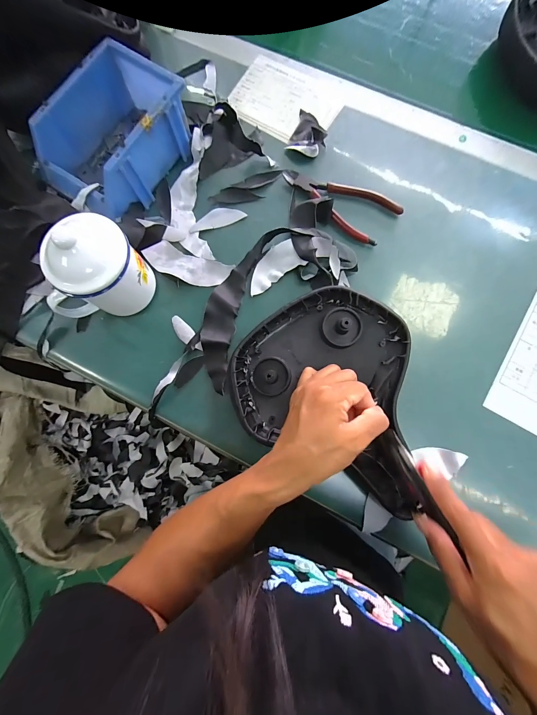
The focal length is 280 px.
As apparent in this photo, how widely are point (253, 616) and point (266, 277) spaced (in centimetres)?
31.7

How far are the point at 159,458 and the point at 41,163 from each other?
23.67 inches

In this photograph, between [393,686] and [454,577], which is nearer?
[393,686]

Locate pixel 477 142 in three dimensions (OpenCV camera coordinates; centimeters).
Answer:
(29.0, -29.8, 38.4)

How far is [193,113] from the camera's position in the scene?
0.396 metres

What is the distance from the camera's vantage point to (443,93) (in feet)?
1.488

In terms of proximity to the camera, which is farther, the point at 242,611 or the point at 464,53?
the point at 464,53

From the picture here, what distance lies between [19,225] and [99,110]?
0.191 meters

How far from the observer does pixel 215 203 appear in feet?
1.233

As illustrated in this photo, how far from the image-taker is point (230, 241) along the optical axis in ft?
1.203

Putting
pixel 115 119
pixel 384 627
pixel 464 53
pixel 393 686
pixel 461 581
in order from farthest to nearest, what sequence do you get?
pixel 464 53 > pixel 115 119 > pixel 461 581 > pixel 384 627 > pixel 393 686

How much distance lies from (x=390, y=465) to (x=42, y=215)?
0.482 m

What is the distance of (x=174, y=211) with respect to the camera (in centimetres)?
37.6

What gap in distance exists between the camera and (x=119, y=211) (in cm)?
34.7

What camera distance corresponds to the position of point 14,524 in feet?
2.120

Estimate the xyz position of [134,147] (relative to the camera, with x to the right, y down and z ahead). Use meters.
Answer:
(-0.153, -0.239, 0.315)

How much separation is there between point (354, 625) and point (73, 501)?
861 mm

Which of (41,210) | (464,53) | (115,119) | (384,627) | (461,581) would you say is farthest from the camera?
(464,53)

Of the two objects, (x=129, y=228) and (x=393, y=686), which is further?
(x=129, y=228)

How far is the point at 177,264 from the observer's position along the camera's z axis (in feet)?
1.171

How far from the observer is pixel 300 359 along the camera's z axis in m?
0.299

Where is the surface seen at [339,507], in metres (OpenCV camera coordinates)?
(0.080, 0.170, 0.313)

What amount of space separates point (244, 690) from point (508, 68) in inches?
28.66
